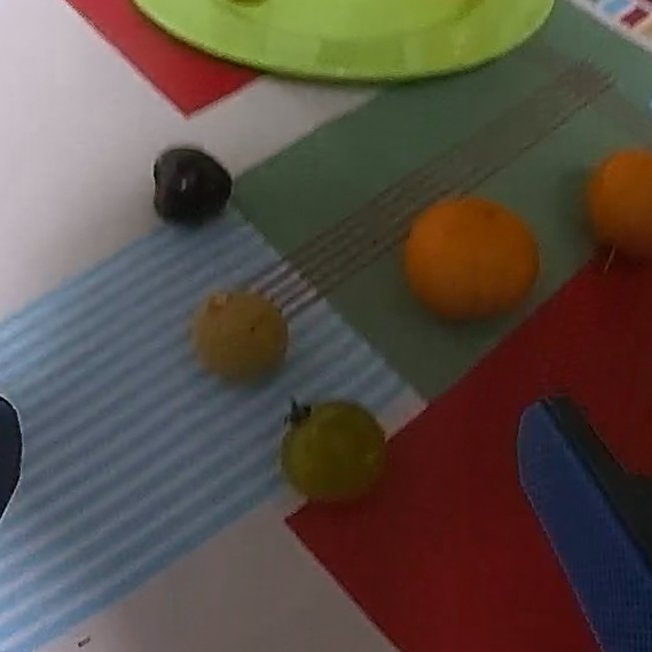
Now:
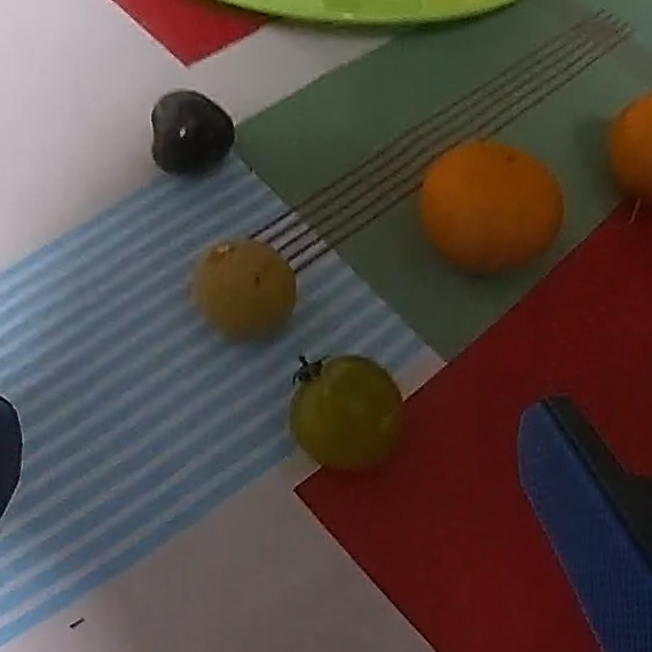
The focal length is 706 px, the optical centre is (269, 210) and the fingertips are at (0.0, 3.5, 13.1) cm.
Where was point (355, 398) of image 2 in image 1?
[341, 438]
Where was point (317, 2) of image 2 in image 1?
[311, 56]
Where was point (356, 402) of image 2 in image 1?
[342, 442]
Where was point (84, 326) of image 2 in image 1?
[88, 367]
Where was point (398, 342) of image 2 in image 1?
[382, 385]
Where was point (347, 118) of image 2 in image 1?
[338, 170]
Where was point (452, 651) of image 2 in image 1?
out of view
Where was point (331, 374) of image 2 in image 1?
[319, 416]
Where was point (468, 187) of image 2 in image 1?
[450, 240]
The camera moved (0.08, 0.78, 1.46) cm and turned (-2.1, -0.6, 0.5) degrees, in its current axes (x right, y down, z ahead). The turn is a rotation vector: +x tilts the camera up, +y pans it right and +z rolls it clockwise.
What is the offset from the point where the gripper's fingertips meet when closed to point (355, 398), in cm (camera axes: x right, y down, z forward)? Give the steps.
Match in image 1: (341, 438)
Lens distortion: too large to triangulate
Estimated depth ≈ 16.1 cm
Right of the camera = (x − centre x) × depth / focal length = (355 − 269) × 16.1 / 706 = 2.0 cm
Down from the camera = (y − centre y) × depth / focal length = (398 − 210) × 16.1 / 706 = 4.3 cm
From the fingertips = (right, down, depth) − fingertips = (2.0, 4.3, 16.1) − (0.0, 3.5, 13.1) = (2.0, 0.8, 3.0) cm
Between the fingers? no
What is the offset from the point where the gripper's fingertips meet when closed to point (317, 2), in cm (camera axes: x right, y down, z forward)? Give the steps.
Match in image 1: (311, 56)
Lens distortion: too large to triangulate
Estimated depth ≈ 26.9 cm
Right of the camera ≈ 1.9 cm
Down from the camera ≈ -8.2 cm
From the fingertips = (right, down, depth) − fingertips = (1.9, -8.2, 26.9) − (0.0, 3.5, 13.1) = (1.9, -11.7, 13.8) cm
Between the fingers? no
